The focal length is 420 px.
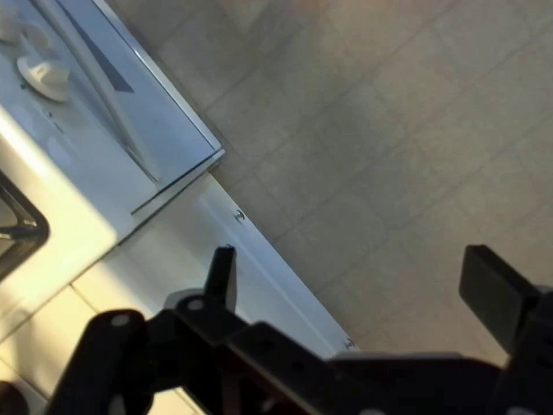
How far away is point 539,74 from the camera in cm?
125.5

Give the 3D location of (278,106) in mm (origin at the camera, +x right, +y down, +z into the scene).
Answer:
(6, -302, 1262)

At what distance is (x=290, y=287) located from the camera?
3.444 feet

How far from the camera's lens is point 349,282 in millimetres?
1392

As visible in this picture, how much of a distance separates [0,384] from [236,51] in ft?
3.37

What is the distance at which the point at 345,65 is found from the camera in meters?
1.24

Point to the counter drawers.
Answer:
[240, 259]

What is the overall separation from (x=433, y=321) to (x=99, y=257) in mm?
1274

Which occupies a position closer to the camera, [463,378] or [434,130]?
[463,378]

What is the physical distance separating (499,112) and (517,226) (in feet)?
1.22

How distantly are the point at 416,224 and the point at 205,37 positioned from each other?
856 mm

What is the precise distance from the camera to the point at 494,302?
0.449 ft

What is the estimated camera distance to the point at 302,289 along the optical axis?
117.1cm

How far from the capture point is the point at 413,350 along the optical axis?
4.755 ft

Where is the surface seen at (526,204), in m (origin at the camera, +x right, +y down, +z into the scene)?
(0.789, -0.008, 1.345)

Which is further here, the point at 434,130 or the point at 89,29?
the point at 434,130

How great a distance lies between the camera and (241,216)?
1.07 metres

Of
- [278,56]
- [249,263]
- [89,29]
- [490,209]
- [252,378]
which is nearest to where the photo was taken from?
[252,378]
